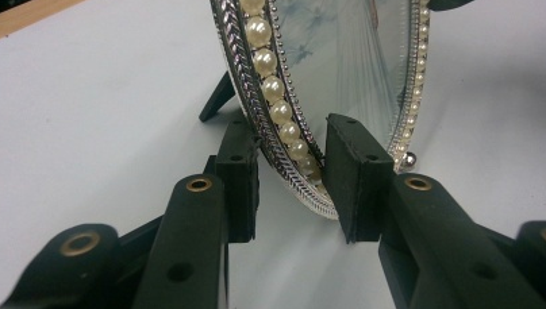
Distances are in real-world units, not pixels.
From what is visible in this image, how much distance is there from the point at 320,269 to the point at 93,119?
7.17 inches

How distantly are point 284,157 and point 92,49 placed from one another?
0.836 ft

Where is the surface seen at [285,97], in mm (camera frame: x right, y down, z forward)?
(4, -18, 91)

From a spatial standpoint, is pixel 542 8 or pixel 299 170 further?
pixel 542 8

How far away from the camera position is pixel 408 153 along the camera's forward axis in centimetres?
17.9

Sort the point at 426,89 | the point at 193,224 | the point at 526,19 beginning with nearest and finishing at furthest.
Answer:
the point at 193,224 < the point at 426,89 < the point at 526,19

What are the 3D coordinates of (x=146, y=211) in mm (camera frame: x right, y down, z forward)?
(-70, 31, 162)

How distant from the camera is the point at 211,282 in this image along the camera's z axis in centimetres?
5.0

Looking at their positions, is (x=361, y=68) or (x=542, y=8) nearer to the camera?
(x=361, y=68)

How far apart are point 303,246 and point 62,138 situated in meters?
0.173

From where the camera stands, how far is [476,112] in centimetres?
21.5

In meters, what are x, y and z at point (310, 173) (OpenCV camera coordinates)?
(0.013, 0.007, 0.102)

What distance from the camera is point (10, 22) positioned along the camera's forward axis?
0.298m

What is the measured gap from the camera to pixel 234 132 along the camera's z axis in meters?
0.097

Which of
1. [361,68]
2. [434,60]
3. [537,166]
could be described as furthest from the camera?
[434,60]

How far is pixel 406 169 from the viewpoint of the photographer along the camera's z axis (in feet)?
0.584

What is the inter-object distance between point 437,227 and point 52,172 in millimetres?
206

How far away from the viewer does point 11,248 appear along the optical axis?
14.8cm

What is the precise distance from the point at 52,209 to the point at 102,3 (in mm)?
263

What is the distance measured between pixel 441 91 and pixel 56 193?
27.6 centimetres

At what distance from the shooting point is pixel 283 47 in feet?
0.318

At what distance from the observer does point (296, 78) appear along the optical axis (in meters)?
0.102

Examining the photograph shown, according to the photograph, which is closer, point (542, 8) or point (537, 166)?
point (537, 166)
